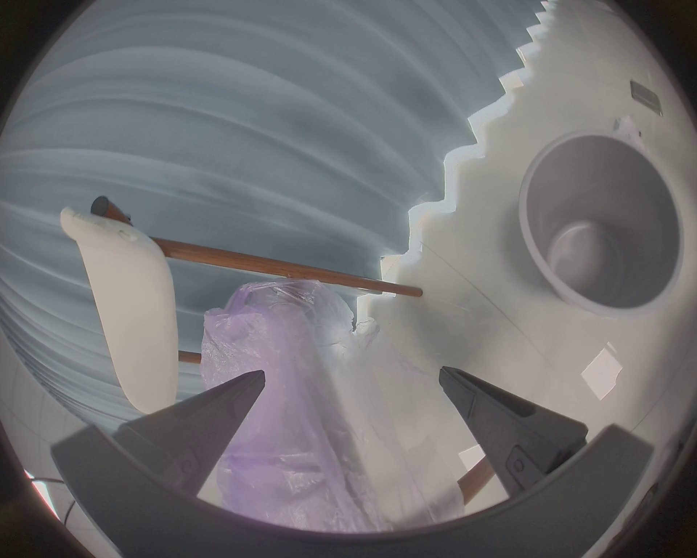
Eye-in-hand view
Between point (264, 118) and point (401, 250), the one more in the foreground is point (264, 118).
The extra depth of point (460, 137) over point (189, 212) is 5.6 centimeters.
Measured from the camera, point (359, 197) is 45.6 centimeters away.
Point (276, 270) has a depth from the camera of 29.1 centimeters.
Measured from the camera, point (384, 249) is 50.6 centimeters away.
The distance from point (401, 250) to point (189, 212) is 55.7 centimeters.
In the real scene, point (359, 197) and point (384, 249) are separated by 15.4 centimeters, point to point.
